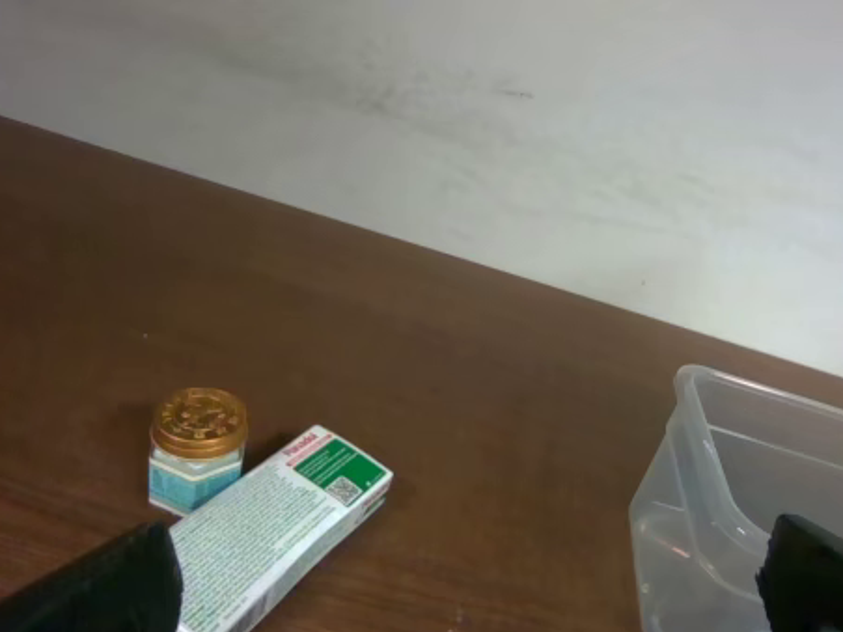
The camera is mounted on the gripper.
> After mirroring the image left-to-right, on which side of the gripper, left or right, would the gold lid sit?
right
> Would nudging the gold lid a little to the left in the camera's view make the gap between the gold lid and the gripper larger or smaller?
larger
